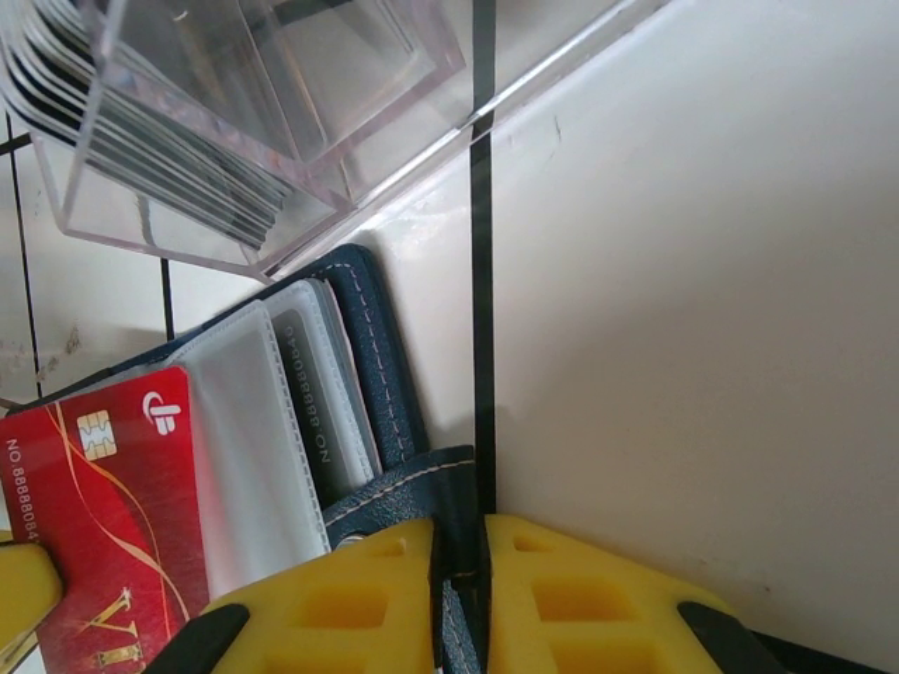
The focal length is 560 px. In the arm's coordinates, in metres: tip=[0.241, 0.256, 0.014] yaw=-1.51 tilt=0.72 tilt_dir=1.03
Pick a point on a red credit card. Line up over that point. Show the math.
Red credit card: pixel (94, 464)
Spot straight below the gripper: (461, 547)
Gap right in the picture ≈ -0.095 m
Gap up in the picture ≈ 0.004 m
Picture right, in the arm's axes = (cos(yaw), sin(yaw)) = (cos(-1.51), sin(-1.51)) = (0.061, -0.998)
Picture up, in the arm's axes = (-sin(yaw), cos(yaw)) = (0.998, 0.061)
Move = gap right × picture right + gap up × picture up = -0.095 × (0.061, -0.998) + 0.004 × (0.998, 0.061) = (-0.002, 0.095) m
Goal = tip + move = (0.241, 0.256) + (-0.002, 0.095) = (0.239, 0.351) m
Distance to move = √((-0.002)² + 0.095²) = 0.095 m
Lined up to begin with (within 0.02 m)? 0.095 ≥ 0.02, so no
